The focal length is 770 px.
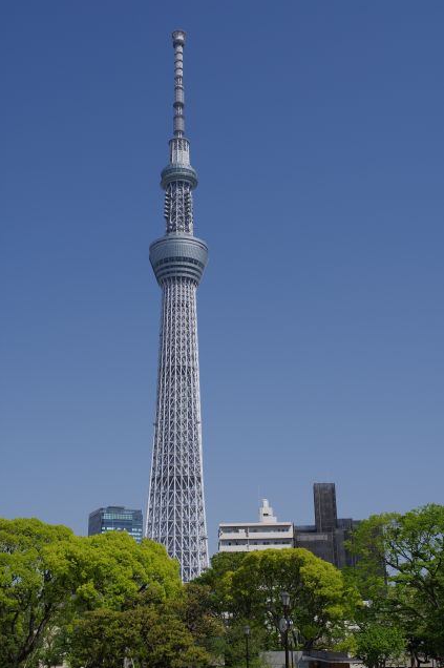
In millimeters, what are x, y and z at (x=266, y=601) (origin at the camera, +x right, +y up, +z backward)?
(3708, -22479, -64437)

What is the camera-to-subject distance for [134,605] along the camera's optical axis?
149ft

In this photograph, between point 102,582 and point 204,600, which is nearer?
point 102,582

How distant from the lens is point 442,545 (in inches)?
1740

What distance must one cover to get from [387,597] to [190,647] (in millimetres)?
12589

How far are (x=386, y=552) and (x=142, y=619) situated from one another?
14.8 metres

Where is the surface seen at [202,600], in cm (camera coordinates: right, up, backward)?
(-153, -2044, -5881)

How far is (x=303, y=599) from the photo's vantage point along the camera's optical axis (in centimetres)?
6216

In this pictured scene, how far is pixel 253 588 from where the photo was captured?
6384 cm

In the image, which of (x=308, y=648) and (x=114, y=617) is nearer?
(x=114, y=617)

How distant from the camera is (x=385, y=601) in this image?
45.5 metres

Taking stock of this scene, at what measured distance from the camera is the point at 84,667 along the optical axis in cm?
4649

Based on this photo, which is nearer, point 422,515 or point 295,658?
point 422,515

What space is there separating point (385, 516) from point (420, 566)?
3922 millimetres

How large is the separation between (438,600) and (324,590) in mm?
15908

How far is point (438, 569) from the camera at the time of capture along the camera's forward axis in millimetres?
43631

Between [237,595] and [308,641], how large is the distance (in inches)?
266

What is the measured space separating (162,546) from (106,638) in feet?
56.3

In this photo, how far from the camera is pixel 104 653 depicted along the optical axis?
138 feet

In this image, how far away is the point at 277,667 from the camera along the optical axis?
60.6m

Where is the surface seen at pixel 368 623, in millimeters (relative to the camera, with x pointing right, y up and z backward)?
(9063, -17842, -47254)
